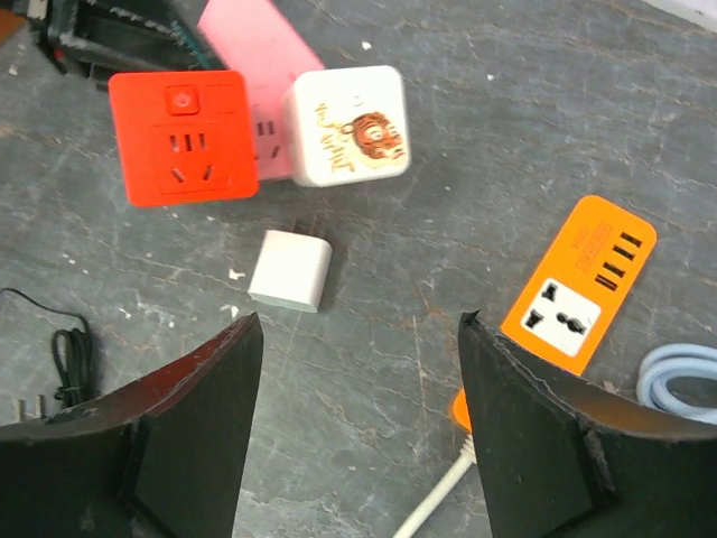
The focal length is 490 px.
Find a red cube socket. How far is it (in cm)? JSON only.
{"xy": [180, 111], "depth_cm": 21.9}
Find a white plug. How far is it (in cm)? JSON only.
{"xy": [289, 275], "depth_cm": 29.3}
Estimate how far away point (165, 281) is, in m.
0.325
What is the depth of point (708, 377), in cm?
27.1
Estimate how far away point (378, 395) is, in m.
0.294
